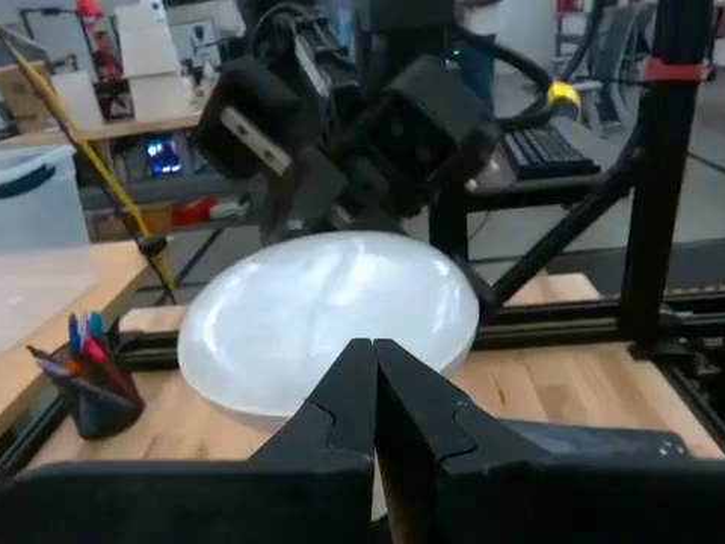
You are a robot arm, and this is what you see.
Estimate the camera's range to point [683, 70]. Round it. 0.46 m
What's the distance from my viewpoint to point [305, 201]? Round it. 0.26 m
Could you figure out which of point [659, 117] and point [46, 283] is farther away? Point [46, 283]
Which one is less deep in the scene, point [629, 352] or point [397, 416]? Point [397, 416]
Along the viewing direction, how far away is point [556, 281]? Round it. 0.73 m
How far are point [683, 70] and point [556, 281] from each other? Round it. 0.33 m
